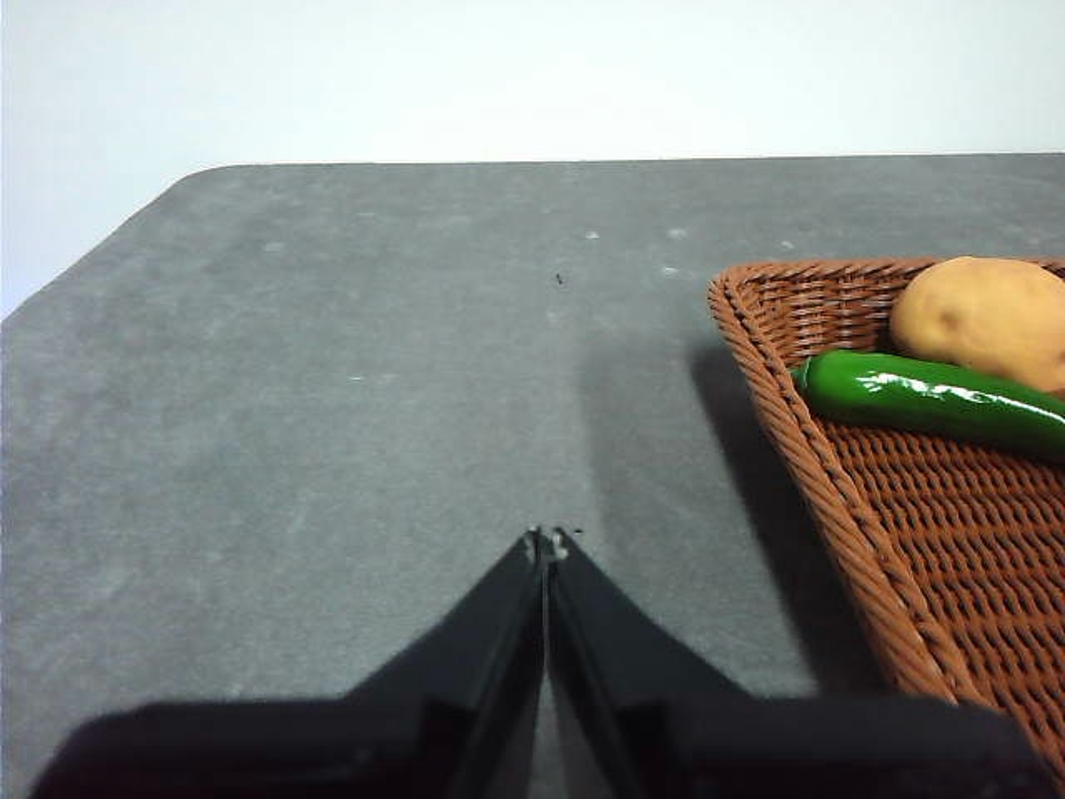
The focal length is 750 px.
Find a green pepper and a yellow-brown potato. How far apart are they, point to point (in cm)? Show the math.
Green pepper: pixel (877, 390), depth ≈ 32.9 cm
Yellow-brown potato: pixel (985, 315), depth ≈ 32.1 cm
Difference in the image plane ≈ 5.2 cm
Depth difference = 32.9 − 32.1 = 0.8 cm
Distance = √(difference in the image plane² + depth difference²) = √(5.2² + 0.8²) = 5.3 cm
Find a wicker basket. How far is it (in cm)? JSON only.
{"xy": [941, 531], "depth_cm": 28.7}
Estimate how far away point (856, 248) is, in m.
0.558
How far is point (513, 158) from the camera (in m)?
0.757
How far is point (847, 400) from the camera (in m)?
0.334
